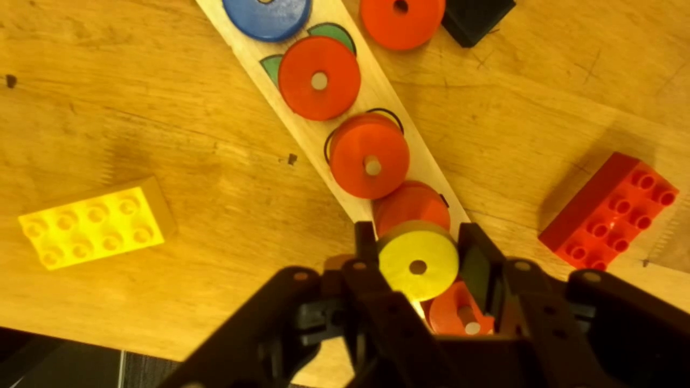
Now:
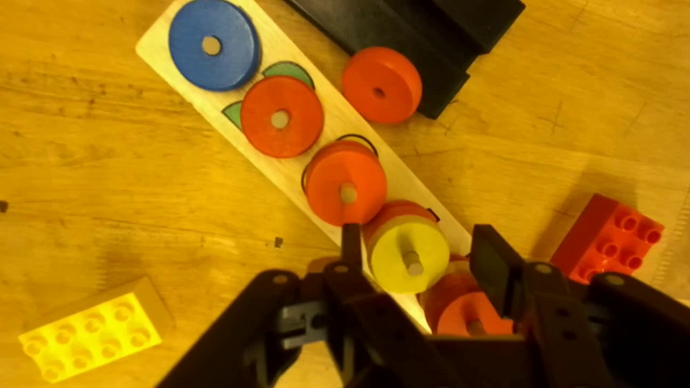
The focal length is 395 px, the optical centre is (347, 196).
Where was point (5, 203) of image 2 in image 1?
[13, 78]
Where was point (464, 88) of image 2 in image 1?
[505, 19]
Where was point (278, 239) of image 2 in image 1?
[292, 156]
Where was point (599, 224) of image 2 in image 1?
[615, 181]
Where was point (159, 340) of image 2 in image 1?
[162, 240]
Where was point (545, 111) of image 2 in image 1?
[583, 57]
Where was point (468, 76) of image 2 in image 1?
[513, 4]
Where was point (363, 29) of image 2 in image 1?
out of view
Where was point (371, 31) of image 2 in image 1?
out of view
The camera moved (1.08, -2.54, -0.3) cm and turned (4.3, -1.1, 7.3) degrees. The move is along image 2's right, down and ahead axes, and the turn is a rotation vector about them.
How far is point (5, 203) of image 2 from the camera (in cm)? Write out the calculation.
In image 1: (13, 78)
Lens distortion: small
Corrected for the turn = (13, 78) rotated by (-4.3, 1.1, -7.3) degrees = (21, 152)
Disparity in y = 152 - 203 = -51 px
Pixels from centre = 152 - 196 = -44 px
Depth = (focal length * move down - pixels from centre * move ahead) / disparity = (395 * (-2.54) - (-44) * (-0.3)) / (-51) = (-1003.3 - 13.2) / (-51) = -1016.5 / (-51) = 19.9 cm
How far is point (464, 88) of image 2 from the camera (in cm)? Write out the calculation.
In image 1: (505, 19)
Lens distortion: small
Corrected for the turn = (505, 19) rotated by (-4.3, 1.1, -7.3) degrees = (487, 34)
Disparity in y = 34 - 88 = -54 px
Pixels from centre = 34 - 196 = -162 px
Depth = (focal length * move down - pixels from centre * move ahead) / disparity = (395 * (-2.54) - (-162) * (-0.3)) / (-54) = (-1003.3 - 48.6) / (-54) = -1051.9 / (-54) = 19.5 cm
